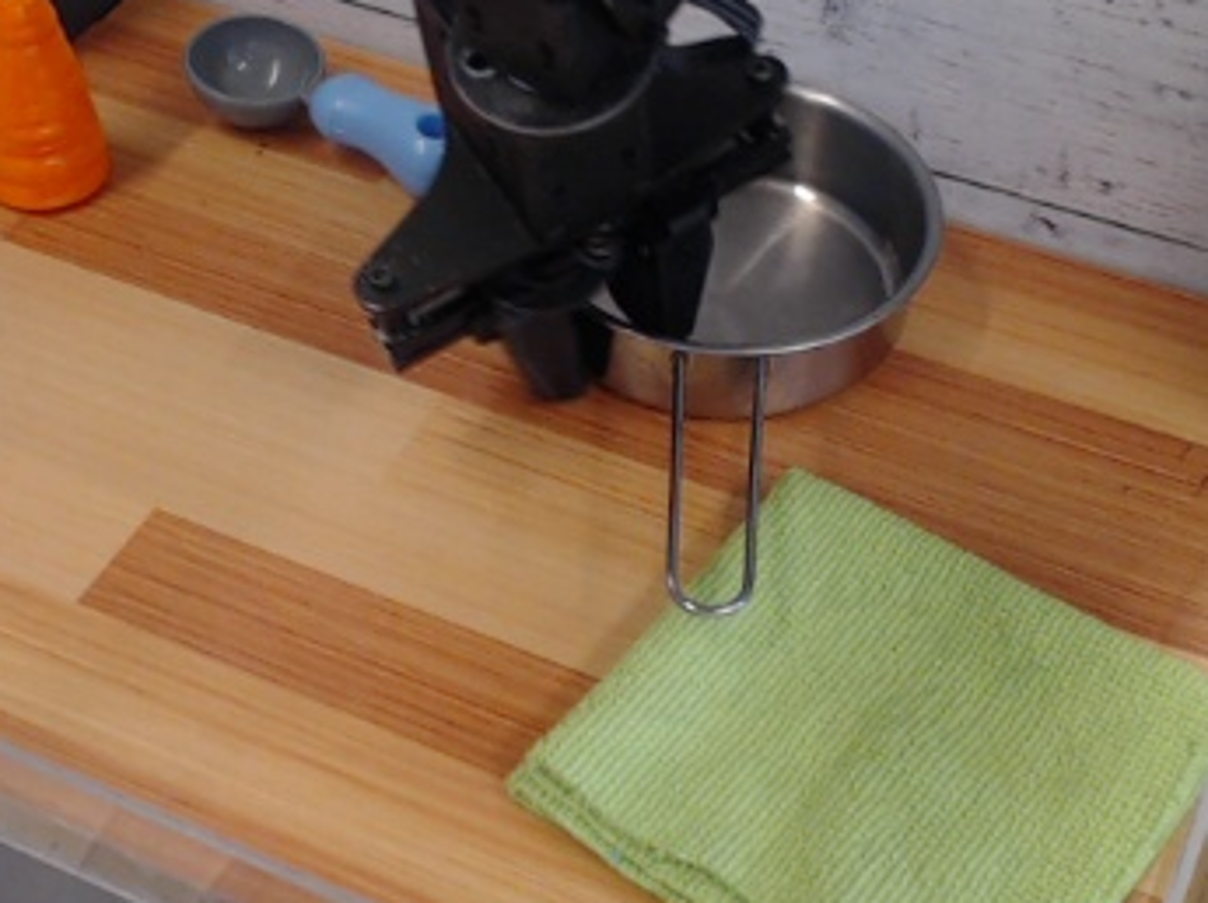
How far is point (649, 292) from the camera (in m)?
0.491
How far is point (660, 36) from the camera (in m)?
0.389
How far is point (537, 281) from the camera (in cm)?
45.4
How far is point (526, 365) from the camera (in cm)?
46.6
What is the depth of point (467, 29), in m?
0.396
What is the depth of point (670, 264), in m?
0.464
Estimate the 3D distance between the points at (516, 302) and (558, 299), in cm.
0.9
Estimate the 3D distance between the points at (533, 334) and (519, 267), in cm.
1.5
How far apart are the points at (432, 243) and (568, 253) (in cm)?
3.4
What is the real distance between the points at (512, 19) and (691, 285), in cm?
11.0
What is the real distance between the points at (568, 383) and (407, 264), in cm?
6.3
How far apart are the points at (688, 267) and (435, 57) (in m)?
0.076
